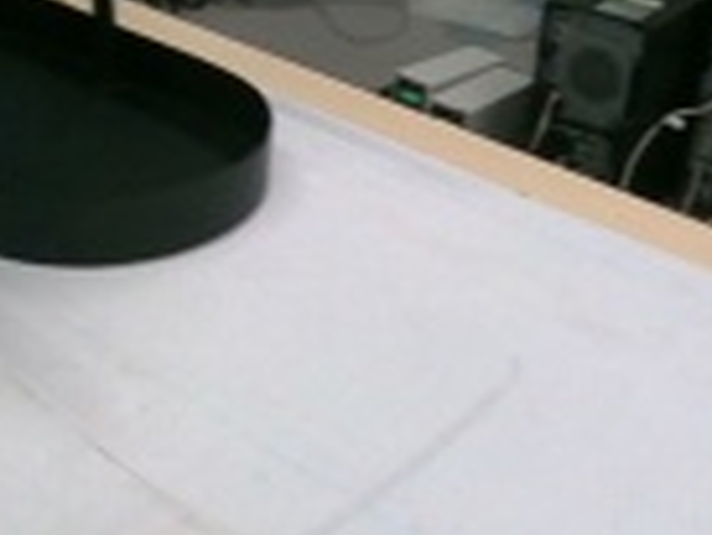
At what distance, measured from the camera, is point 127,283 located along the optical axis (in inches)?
16.96

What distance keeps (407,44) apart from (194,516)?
2211mm

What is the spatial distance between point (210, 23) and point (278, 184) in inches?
82.13

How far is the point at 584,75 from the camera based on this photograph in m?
1.643

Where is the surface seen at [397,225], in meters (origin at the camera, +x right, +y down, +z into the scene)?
(0.017, -0.018, 0.482)

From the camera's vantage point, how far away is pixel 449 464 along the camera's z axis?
35.6cm

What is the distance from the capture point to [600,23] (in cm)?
159.8

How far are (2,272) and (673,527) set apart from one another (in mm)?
257

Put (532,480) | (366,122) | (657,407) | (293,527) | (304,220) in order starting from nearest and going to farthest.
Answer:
(293,527) → (532,480) → (657,407) → (304,220) → (366,122)

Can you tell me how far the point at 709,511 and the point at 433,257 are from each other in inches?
6.15

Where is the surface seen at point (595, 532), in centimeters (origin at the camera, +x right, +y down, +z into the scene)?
(6.9, 7.6, 33.7)

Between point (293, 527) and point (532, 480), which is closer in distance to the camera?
point (293, 527)

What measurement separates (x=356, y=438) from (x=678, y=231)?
0.233 metres

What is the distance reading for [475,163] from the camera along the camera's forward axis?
571 millimetres

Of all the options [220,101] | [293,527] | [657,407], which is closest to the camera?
[293,527]

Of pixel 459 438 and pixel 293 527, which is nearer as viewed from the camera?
pixel 293 527

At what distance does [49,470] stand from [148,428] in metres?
0.034

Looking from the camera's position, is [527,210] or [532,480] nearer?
[532,480]

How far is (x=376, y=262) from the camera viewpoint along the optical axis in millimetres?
456

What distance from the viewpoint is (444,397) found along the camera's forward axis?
38.4 cm

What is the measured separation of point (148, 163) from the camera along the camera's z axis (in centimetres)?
51.1

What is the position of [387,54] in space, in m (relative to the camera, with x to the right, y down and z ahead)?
(0.064, -0.457, 2.398)

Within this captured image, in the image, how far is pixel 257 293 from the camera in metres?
0.431
